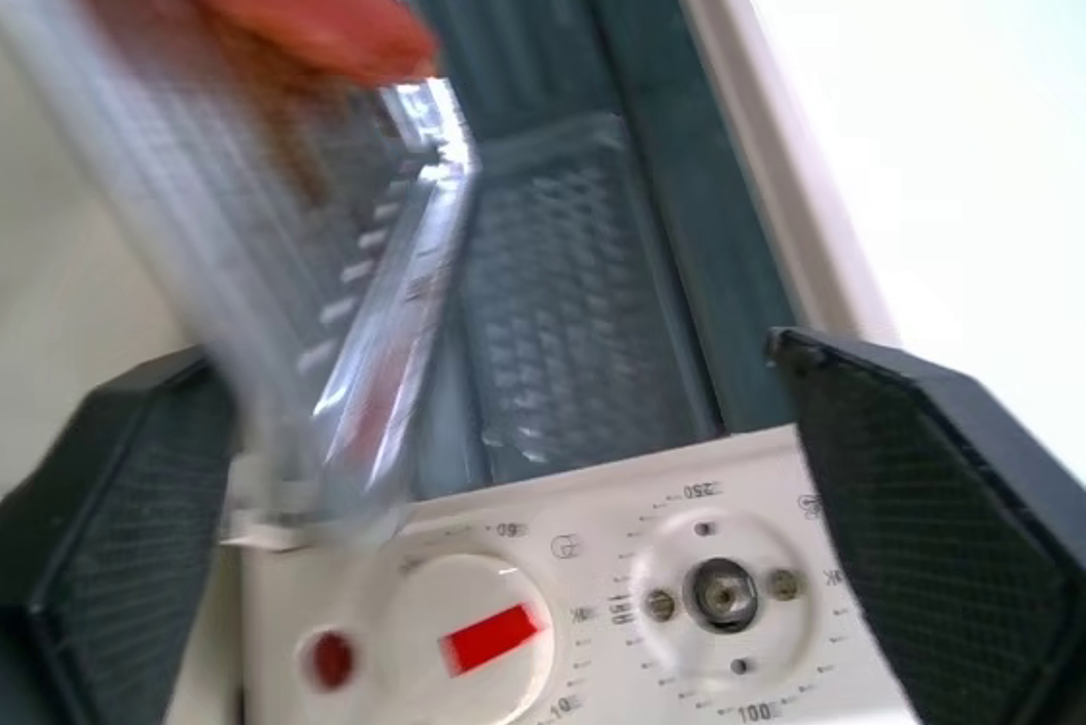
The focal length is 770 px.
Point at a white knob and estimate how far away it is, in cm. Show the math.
Location: (464, 664)
Opposite edges: (381, 640), (552, 651)
Apparent size = sqrt((552 - 381)^2 + (651 - 640)^2) = 171 px
Real size: about 4.2 cm
Distance from the camera = focal length * real size / apparent size = 770 * 4.2 / 171 = 18.9 cm
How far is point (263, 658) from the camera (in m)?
0.203
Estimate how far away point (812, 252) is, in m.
0.201
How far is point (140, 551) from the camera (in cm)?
6.9
